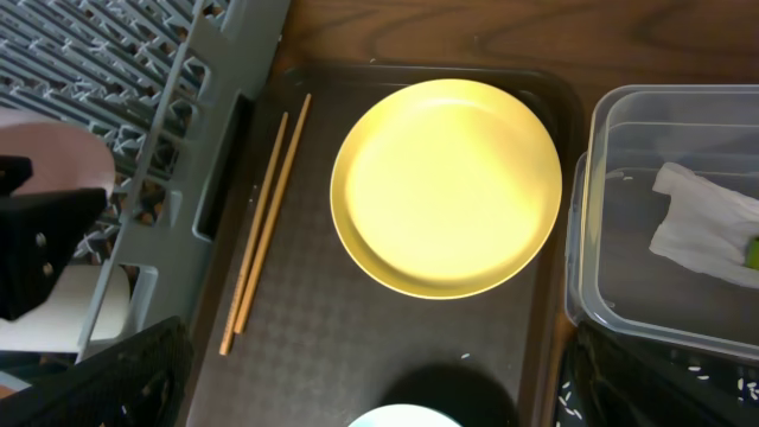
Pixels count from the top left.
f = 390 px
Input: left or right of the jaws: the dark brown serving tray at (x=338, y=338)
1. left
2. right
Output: 1. left
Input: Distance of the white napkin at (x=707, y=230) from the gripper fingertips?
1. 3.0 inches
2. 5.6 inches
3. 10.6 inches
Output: 3. 10.6 inches
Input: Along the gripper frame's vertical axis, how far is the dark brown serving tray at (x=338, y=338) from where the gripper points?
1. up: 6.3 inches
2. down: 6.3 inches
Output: 2. down: 6.3 inches
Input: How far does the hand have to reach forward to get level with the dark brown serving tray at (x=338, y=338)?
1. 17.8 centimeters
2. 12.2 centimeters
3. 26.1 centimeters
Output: 1. 17.8 centimeters
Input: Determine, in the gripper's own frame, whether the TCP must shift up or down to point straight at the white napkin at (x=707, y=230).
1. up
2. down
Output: 2. down
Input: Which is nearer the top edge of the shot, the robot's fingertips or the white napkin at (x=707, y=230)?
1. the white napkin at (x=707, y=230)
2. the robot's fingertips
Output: 1. the white napkin at (x=707, y=230)
